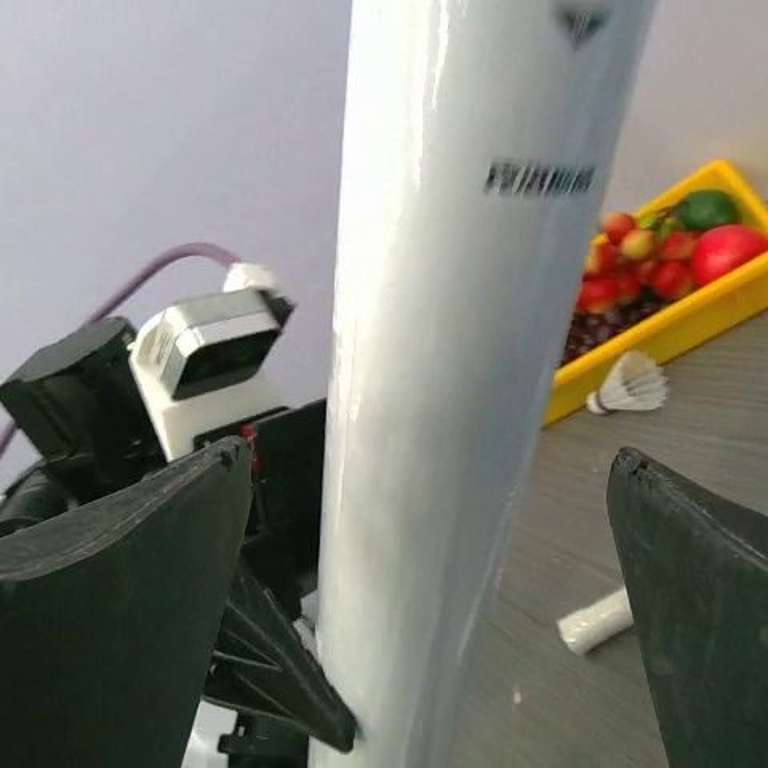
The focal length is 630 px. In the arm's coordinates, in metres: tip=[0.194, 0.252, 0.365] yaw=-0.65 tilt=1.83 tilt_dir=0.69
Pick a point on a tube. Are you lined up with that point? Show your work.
Tube: pixel (453, 352)
Going straight down, the gripper lands: below the picture
Error right in the picture ~ 0.020 m
Error up in the picture ~ 0.010 m
Picture right, in the arm's axes = (cos(yaw), sin(yaw)) = (cos(-0.65), sin(-0.65)) = (0.796, -0.605)
Picture up, in the arm's axes = (-sin(yaw), cos(yaw)) = (0.605, 0.796)
Move = error right * picture right + error up * picture up = 0.020 * (0.796, -0.605) + 0.010 * (0.605, 0.796) = (0.022, -0.004) m
Goal = tip + move = (0.194, 0.252) + (0.022, -0.004) = (0.216, 0.248) m
Length of the move = sqrt(0.022**2 + (-0.004)**2) = 0.022 m
Lined up (within 0.02 m)? 0.022 >= 0.02, so no
